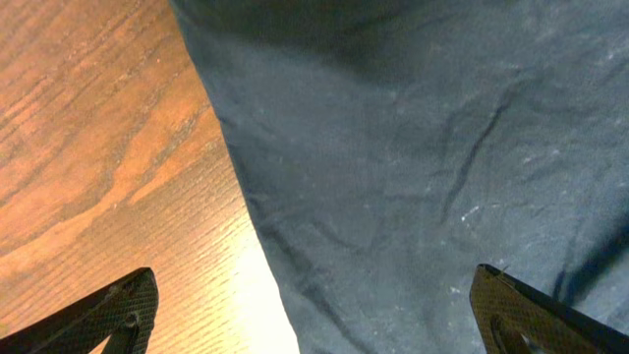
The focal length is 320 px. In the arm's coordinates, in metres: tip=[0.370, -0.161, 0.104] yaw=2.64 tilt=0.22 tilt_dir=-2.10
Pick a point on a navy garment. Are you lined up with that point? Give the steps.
Navy garment: at (425, 116)
Spot straight below the gripper: (311, 193)
Gap right in the picture ~ 0.060 m
Gap up in the picture ~ 0.049 m
Picture right, in the arm's axes = (cos(yaw), sin(yaw)) = (cos(2.64), sin(2.64)) = (-0.877, 0.481)
Picture up, in the arm's axes = (-sin(yaw), cos(yaw)) = (-0.481, -0.877)
Move = gap right * picture right + gap up * picture up = 0.060 * (-0.877, 0.481) + 0.049 * (-0.481, -0.877) = (-0.076, -0.014) m
Target = tip + move = (0.370, -0.161) + (-0.076, -0.014) = (0.294, -0.175) m
Distance to move = sqrt((-0.076)**2 + (-0.014)**2) = 0.077 m
Lined up (within 0.02 m)? 0.077 >= 0.02, so no
